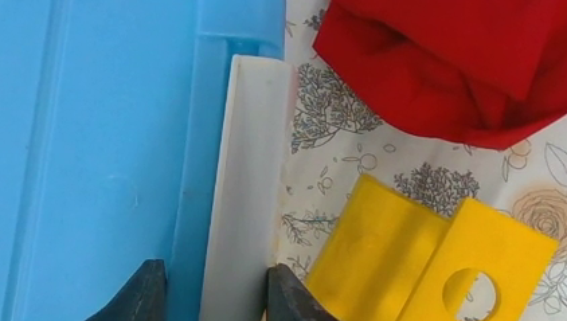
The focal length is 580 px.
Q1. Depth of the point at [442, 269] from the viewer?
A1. ~9 inches.

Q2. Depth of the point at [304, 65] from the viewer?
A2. ~14 inches.

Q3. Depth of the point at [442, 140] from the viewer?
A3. ~12 inches.

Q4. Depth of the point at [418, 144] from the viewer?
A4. ~13 inches.

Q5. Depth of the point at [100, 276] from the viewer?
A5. ~6 inches.

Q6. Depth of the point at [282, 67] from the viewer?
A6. ~6 inches.

